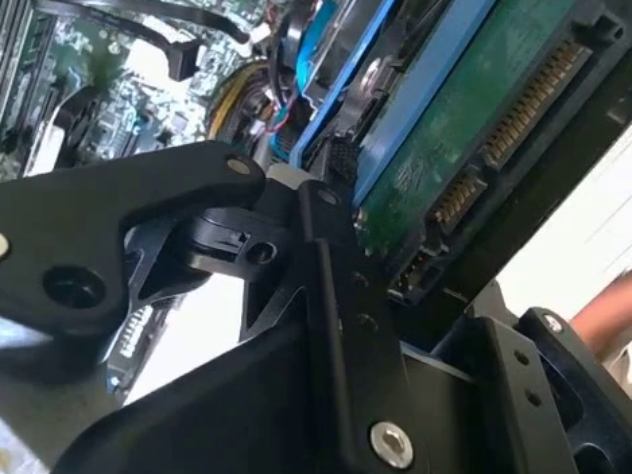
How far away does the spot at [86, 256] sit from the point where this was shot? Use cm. ~7 centimetres.
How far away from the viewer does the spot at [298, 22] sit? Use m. ~0.27 metres.
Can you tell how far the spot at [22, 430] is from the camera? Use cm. ~6 centimetres.
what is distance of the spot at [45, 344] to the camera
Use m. ~0.06 metres.
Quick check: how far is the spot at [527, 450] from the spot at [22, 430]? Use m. ~0.06 metres.
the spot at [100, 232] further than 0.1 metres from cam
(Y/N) N.
